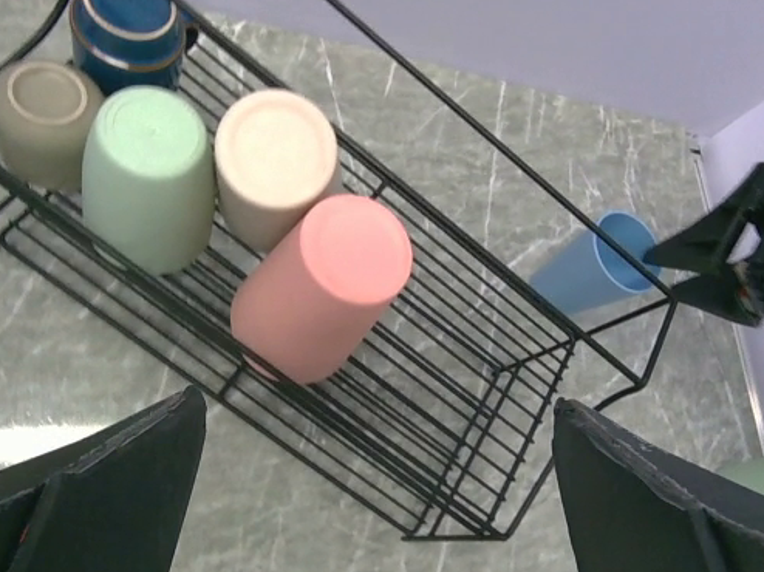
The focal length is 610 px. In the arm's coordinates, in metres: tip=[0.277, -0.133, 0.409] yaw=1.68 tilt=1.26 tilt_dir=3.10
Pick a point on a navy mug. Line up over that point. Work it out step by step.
Navy mug: at (124, 23)
Spot straight below the gripper: (187, 507)
Offset right in the image ≈ -0.091 m
Offset up in the image ≈ 0.245 m
Image right, in the arm's axes = (cos(yaw), sin(yaw)) = (cos(1.68), sin(1.68)) = (-0.109, 0.994)
Image up, in the arm's axes = (-sin(yaw), cos(yaw)) = (-0.994, -0.109)
Move = offset right * image right + offset up * image up = -0.091 * (-0.109, 0.994) + 0.245 * (-0.994, -0.109) = (-0.234, -0.117) m
New position = tip + move = (0.277, -0.133) + (-0.234, -0.117) = (0.043, -0.250) m
Distance to move = sqrt((-0.234)^2 + (-0.117)^2) = 0.262 m
Lined up to begin with (within 0.02 m)? 0.262 >= 0.02, so no
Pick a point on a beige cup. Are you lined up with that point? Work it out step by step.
Beige cup: at (277, 147)
Spot straight below the gripper: (187, 507)
Offset right in the image ≈ -0.007 m, after correcting for the viewing angle (in raw pixels, the point is right of the landing spot)
Offset up in the image ≈ 0.158 m
Image right, in the arm's axes = (cos(yaw), sin(yaw)) = (cos(1.68), sin(1.68)) = (-0.109, 0.994)
Image up, in the arm's axes = (-sin(yaw), cos(yaw)) = (-0.994, -0.109)
Move = offset right * image right + offset up * image up = -0.007 * (-0.109, 0.994) + 0.158 * (-0.994, -0.109) = (-0.156, -0.024) m
New position = tip + move = (0.277, -0.133) + (-0.156, -0.024) = (0.121, -0.157) m
Distance to move = sqrt((-0.156)^2 + (-0.024)^2) = 0.158 m
Lined up (within 0.02 m)? 0.158 >= 0.02, so no
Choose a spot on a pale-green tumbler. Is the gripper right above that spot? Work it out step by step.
Pale-green tumbler: at (149, 172)
Spot straight below the gripper: (187, 507)
Offset right in the image ≈ -0.064 m
Offset up in the image ≈ 0.143 m
Image right, in the arm's axes = (cos(yaw), sin(yaw)) = (cos(1.68), sin(1.68)) = (-0.109, 0.994)
Image up, in the arm's axes = (-sin(yaw), cos(yaw)) = (-0.994, -0.109)
Move = offset right * image right + offset up * image up = -0.064 * (-0.109, 0.994) + 0.143 * (-0.994, -0.109) = (-0.135, -0.079) m
New position = tip + move = (0.277, -0.133) + (-0.135, -0.079) = (0.142, -0.212) m
Distance to move = sqrt((-0.135)^2 + (-0.079)^2) = 0.156 m
Lined up (within 0.02 m)? 0.156 >= 0.02, so no
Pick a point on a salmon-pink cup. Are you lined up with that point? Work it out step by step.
Salmon-pink cup: at (324, 283)
Spot straight below the gripper: (187, 507)
Offset right in the image ≈ 0.023 m
Offset up in the image ≈ 0.090 m
Image right, in the arm's axes = (cos(yaw), sin(yaw)) = (cos(1.68), sin(1.68)) = (-0.109, 0.994)
Image up, in the arm's axes = (-sin(yaw), cos(yaw)) = (-0.994, -0.109)
Move = offset right * image right + offset up * image up = 0.023 * (-0.109, 0.994) + 0.090 * (-0.994, -0.109) = (-0.092, 0.013) m
New position = tip + move = (0.277, -0.133) + (-0.092, 0.013) = (0.185, -0.120) m
Distance to move = sqrt((-0.092)^2 + 0.013^2) = 0.093 m
Lined up (within 0.02 m)? 0.093 >= 0.02, so no
